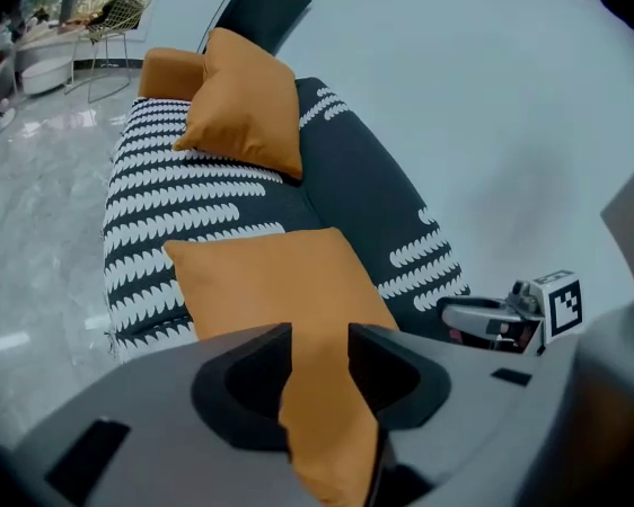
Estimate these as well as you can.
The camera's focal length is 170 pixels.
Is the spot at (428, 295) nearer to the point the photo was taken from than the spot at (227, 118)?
no
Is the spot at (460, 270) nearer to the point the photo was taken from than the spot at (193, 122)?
no
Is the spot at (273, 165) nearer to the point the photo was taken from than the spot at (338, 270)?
no
